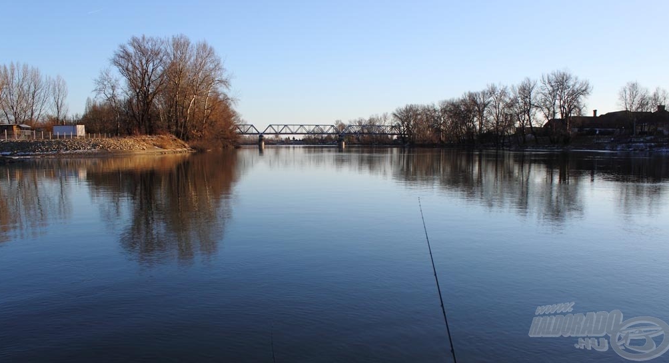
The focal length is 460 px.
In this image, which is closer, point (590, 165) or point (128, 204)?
point (128, 204)

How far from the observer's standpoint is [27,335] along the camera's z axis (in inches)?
189

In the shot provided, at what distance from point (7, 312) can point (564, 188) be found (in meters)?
17.7

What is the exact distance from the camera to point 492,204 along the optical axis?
1359 centimetres

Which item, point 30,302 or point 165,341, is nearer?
point 165,341

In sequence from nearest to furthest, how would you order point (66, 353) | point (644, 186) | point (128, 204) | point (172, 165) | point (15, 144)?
point (66, 353)
point (128, 204)
point (644, 186)
point (172, 165)
point (15, 144)

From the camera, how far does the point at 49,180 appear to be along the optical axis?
20637 mm

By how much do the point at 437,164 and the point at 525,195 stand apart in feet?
63.1

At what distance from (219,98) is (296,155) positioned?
806 inches

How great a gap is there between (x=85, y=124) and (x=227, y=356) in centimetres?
8729

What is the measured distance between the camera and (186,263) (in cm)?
734

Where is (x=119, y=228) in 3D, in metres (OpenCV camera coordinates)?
(-4.71, 1.02, 10.10)

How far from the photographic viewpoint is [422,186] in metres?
18.7

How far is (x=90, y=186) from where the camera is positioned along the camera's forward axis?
17963mm

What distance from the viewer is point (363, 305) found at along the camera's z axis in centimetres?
555

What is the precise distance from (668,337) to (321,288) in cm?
391

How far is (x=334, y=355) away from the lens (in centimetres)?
434

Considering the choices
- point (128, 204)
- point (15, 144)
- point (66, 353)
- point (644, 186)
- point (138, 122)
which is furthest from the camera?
point (138, 122)

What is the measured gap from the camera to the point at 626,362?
14.3 feet

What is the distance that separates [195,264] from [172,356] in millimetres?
3029

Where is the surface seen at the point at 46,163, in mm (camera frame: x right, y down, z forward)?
(-21042, -1315, 33680)

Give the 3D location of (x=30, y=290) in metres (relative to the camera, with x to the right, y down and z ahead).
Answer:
(-4.03, 1.44, 6.14)

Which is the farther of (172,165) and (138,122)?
(138,122)
